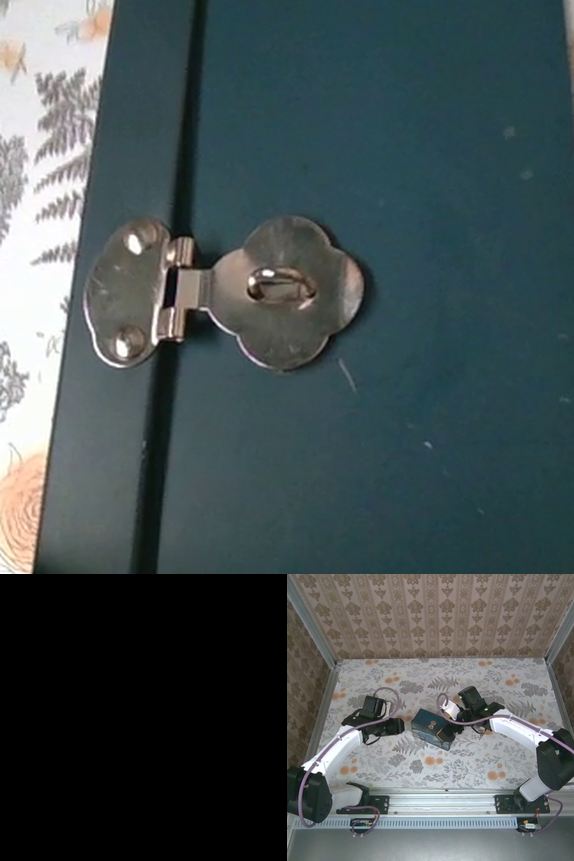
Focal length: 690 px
Determine the axial distance between the fingertips and the metal hasp near [229, 294].
(A) 4 centimeters
(B) 2 centimeters
B

The metal hasp near [229, 294] right of the gripper?
(A) No
(B) Yes
A

Determine, in the wrist camera frame, whether the TCP must shift up or down to point straight at the metal hasp near [229, 294].
(A) up
(B) down
A

